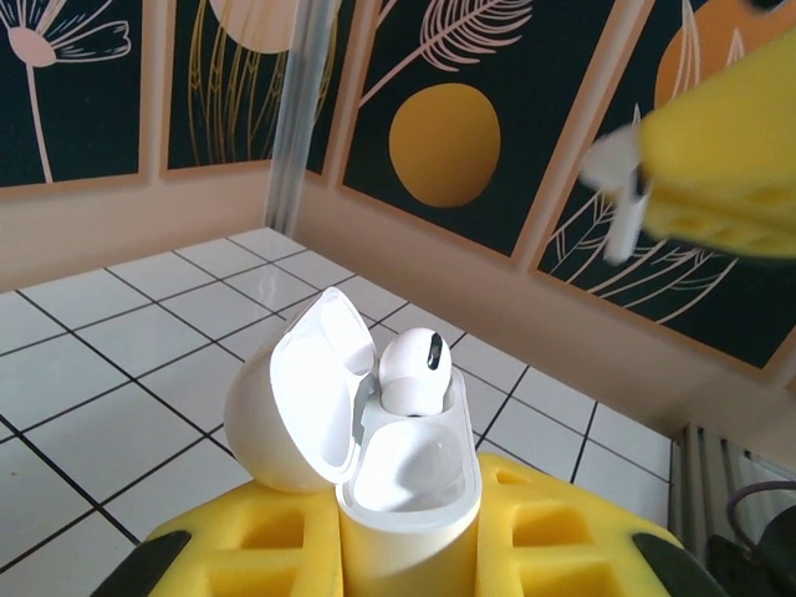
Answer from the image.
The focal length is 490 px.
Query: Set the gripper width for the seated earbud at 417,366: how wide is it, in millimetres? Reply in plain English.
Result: Measured across, the seated earbud at 417,366 comes to 15mm.
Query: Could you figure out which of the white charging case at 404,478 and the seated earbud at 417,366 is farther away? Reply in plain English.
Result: Given the white charging case at 404,478 and the seated earbud at 417,366, the farther one from the lens is the seated earbud.
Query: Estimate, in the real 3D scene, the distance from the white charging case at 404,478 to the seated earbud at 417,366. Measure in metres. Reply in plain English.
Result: Going straight from the white charging case at 404,478 to the seated earbud at 417,366 covers 0.027m.
